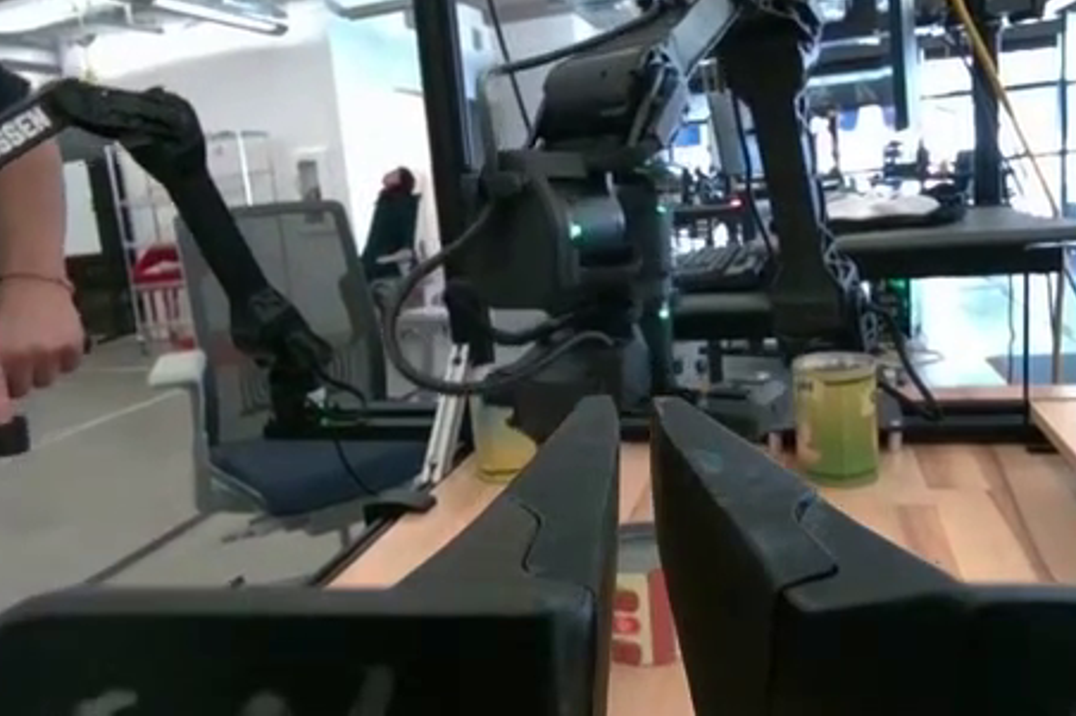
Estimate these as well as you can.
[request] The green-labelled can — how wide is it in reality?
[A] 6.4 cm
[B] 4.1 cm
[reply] [A] 6.4 cm
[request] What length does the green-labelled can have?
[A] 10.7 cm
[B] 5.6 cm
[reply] [A] 10.7 cm
